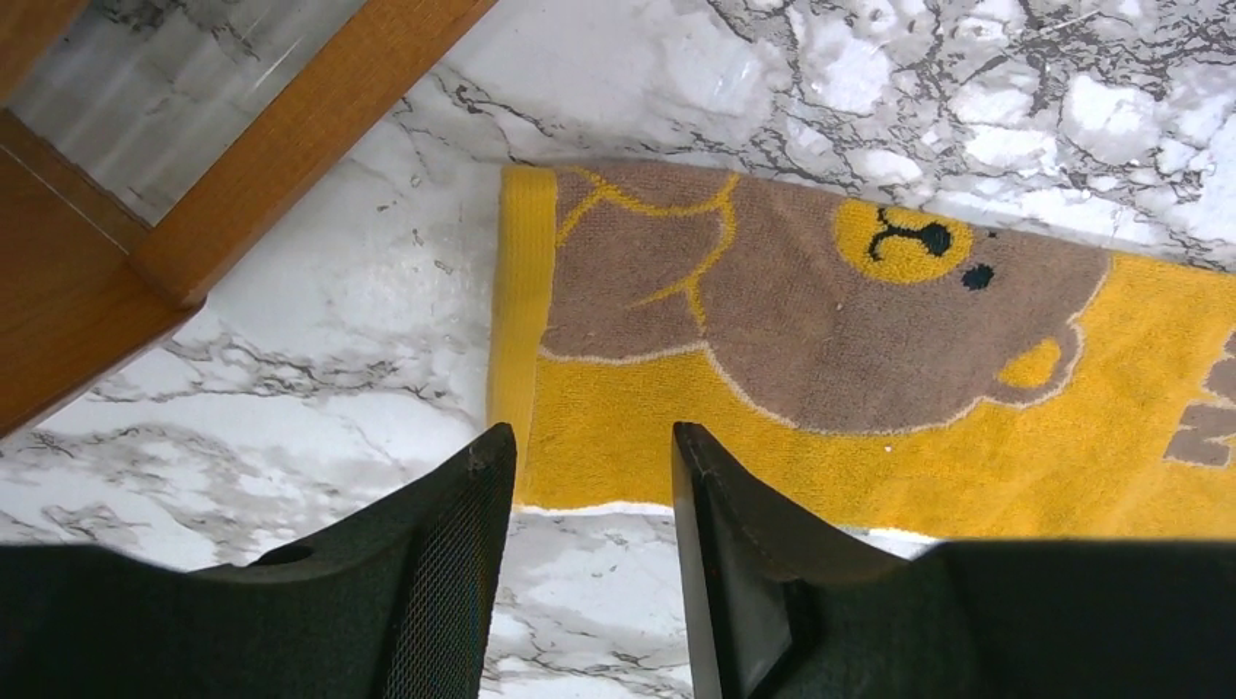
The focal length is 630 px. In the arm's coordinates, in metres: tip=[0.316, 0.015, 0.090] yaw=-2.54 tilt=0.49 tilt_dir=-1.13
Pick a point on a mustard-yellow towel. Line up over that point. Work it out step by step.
Mustard-yellow towel: pixel (964, 379)
Going straight down, the gripper lands at: (582, 335)
Error right in the picture ≈ 0.141 m
Error up in the picture ≈ -0.022 m
Picture right, in the arm's axes = (cos(yaw), sin(yaw)) = (cos(-2.54), sin(-2.54)) = (-0.824, -0.566)
Picture up, in the arm's axes = (-sin(yaw), cos(yaw)) = (0.566, -0.824)
Move = error right · picture right + error up · picture up = 0.141 · (-0.824, -0.566) + (-0.022) · (0.566, -0.824) = (-0.129, -0.062) m
Target = tip + move = (0.316, 0.015) + (-0.129, -0.062) = (0.187, -0.047) m
Distance to move = √((-0.129)² + (-0.062)²) = 0.143 m
Lined up to begin with (within 0.02 m)? 0.143 ≥ 0.02, so no
